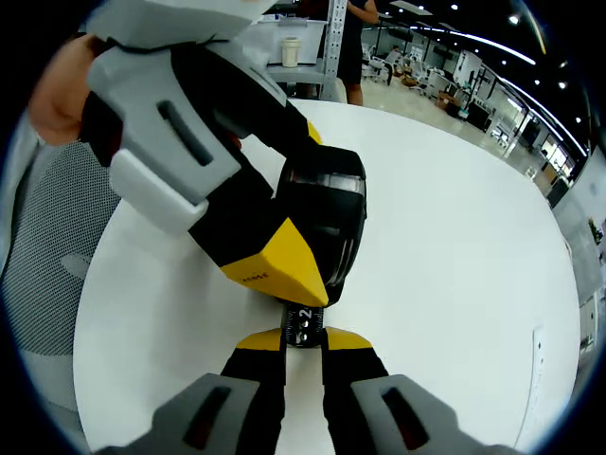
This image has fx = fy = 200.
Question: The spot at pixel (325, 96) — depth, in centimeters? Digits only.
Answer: 69.9

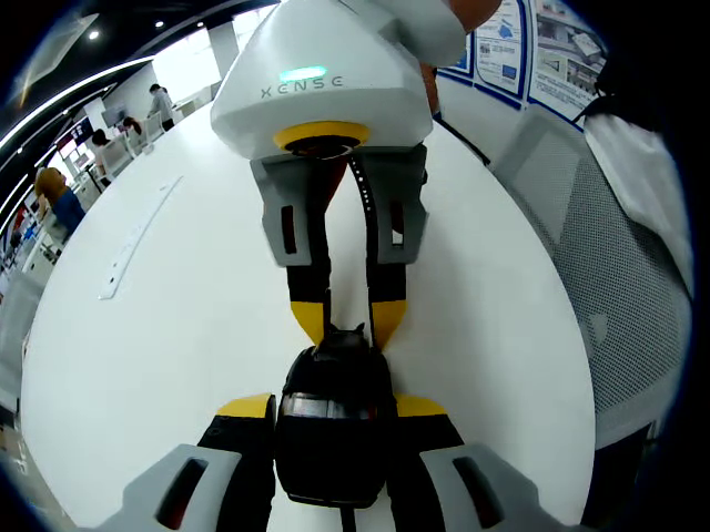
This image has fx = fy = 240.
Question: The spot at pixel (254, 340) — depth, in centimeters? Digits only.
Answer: 17.8

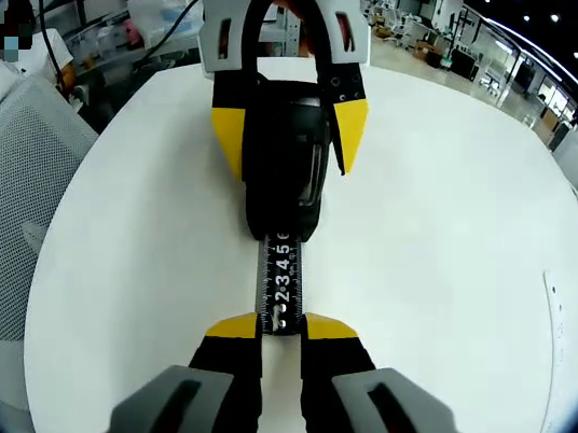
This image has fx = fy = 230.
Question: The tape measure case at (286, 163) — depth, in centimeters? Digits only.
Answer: 11.0

